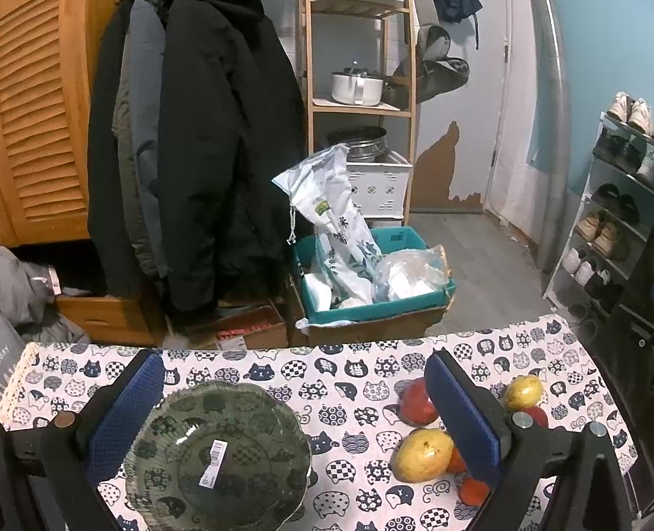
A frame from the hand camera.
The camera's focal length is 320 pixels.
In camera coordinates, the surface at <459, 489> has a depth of 0.320 m.
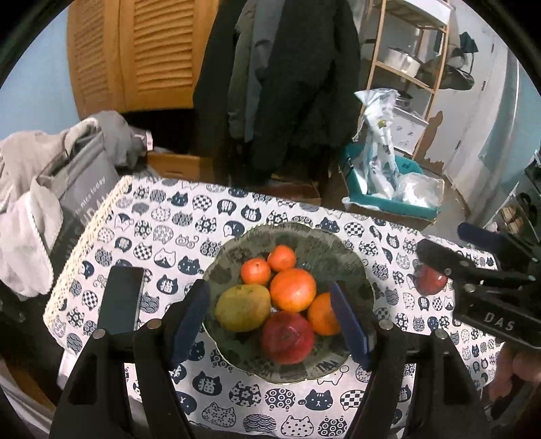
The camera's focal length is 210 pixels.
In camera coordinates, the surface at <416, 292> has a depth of 0.324 m.
